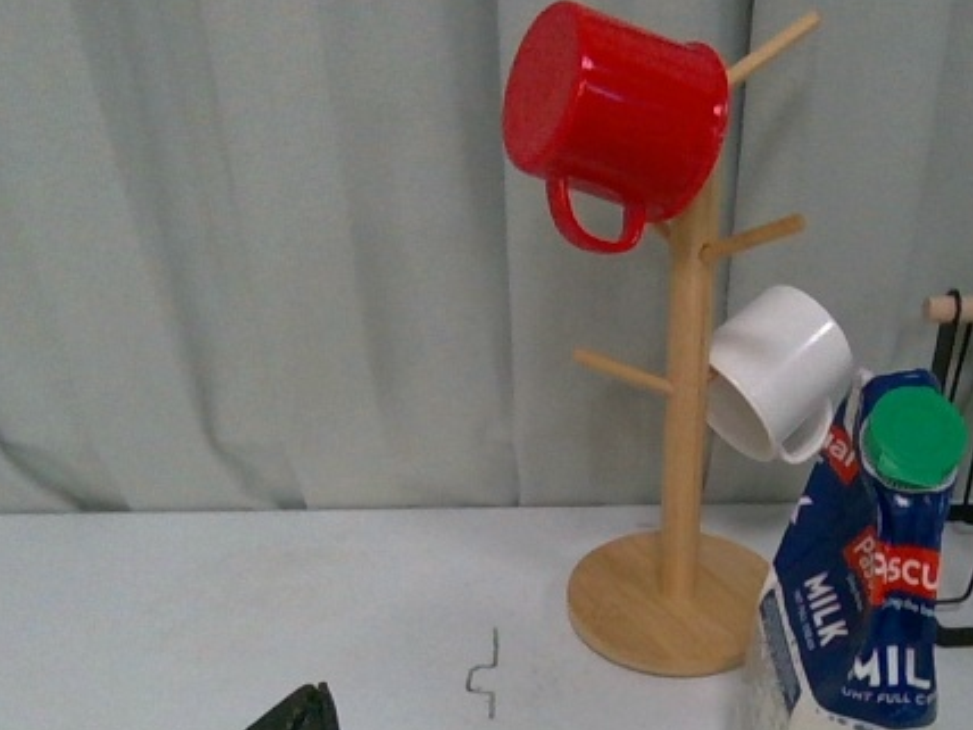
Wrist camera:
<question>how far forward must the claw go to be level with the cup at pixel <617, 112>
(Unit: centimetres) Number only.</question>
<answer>28.3</answer>
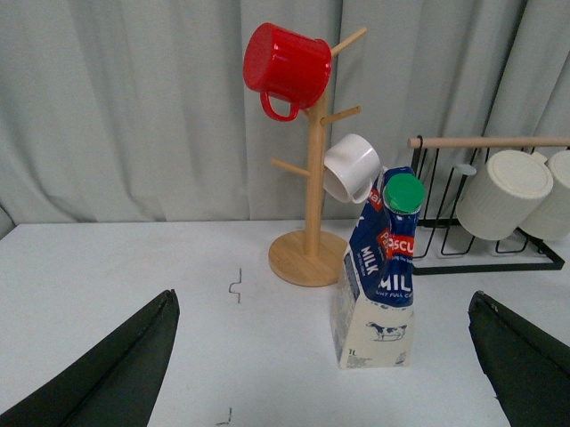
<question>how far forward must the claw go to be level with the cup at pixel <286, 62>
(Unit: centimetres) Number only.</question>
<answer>28.3</answer>
